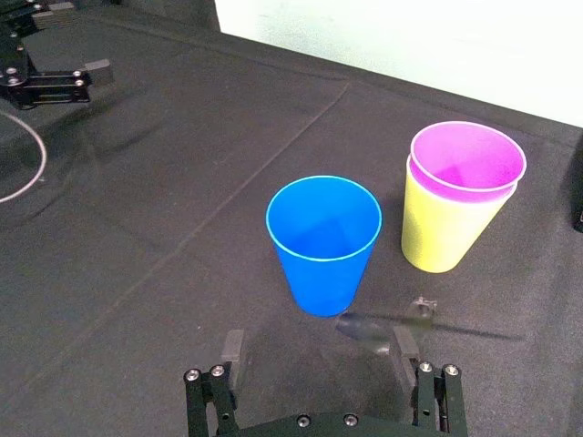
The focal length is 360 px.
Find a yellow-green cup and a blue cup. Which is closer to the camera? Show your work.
Yellow-green cup: pixel (444, 234), depth ~ 22.4 cm
Blue cup: pixel (323, 245), depth ~ 26.1 cm
Comparison: 22.4 < 26.1
Closer to the camera: yellow-green cup
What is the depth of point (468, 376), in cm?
21.7
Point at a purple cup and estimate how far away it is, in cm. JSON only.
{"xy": [467, 160], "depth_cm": 24.1}
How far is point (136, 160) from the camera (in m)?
0.374
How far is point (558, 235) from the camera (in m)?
0.282
